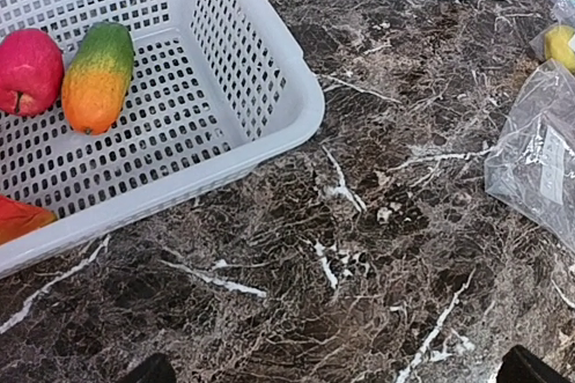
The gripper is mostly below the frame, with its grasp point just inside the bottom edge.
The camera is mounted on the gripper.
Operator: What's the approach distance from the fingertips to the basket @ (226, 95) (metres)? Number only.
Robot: 0.271
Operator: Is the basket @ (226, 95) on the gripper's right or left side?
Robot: left
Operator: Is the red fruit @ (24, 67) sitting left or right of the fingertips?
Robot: left
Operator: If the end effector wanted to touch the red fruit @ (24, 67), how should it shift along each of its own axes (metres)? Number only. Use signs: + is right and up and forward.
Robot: [-0.251, 0.060, 0.195]
